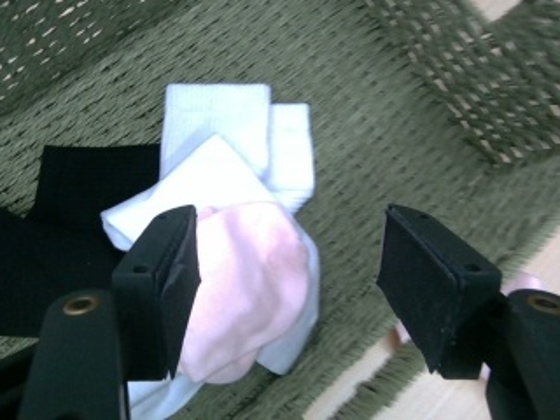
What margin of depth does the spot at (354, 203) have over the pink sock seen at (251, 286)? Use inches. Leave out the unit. 2.5
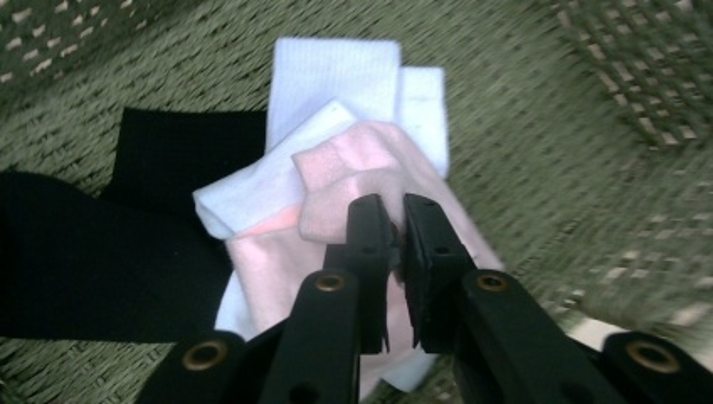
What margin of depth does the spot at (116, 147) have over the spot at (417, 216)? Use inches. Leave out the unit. 3.5
